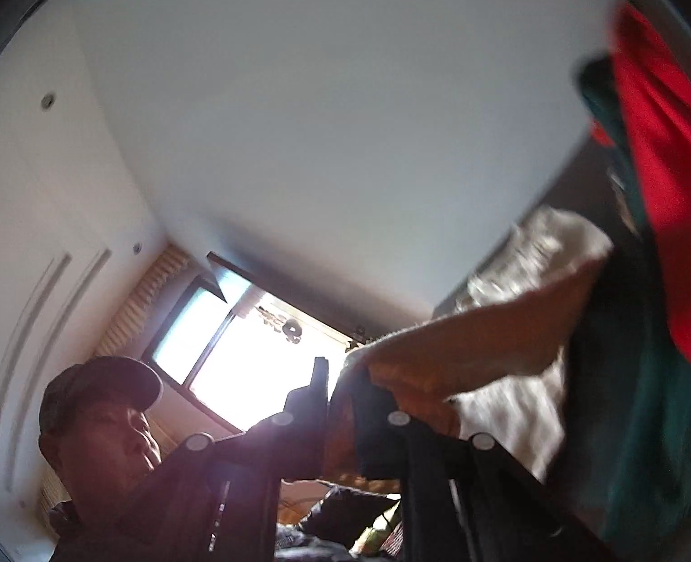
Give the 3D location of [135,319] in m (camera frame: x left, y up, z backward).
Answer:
(2.152, -0.369, -2.270)

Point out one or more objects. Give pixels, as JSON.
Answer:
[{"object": "person", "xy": [104, 434]}, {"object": "window", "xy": [249, 353]}]

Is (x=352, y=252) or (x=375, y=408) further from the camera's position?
(x=352, y=252)

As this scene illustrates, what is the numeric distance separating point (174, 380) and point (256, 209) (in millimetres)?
2072

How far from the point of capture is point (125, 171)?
170.0cm

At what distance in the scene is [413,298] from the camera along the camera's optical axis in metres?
1.192

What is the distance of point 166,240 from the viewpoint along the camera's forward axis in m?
2.562

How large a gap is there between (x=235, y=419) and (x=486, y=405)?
232.4 cm

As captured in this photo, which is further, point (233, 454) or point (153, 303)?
point (153, 303)

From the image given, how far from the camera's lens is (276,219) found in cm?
125.3

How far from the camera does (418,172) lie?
725mm

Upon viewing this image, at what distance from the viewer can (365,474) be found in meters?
0.070

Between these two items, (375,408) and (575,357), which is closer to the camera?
(375,408)

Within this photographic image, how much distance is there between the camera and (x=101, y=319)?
207.6cm

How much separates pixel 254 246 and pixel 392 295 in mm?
855

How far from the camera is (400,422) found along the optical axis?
0.077 meters

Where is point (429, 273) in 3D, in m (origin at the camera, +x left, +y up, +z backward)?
(-0.315, 0.029, -1.028)

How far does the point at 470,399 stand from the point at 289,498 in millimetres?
2101
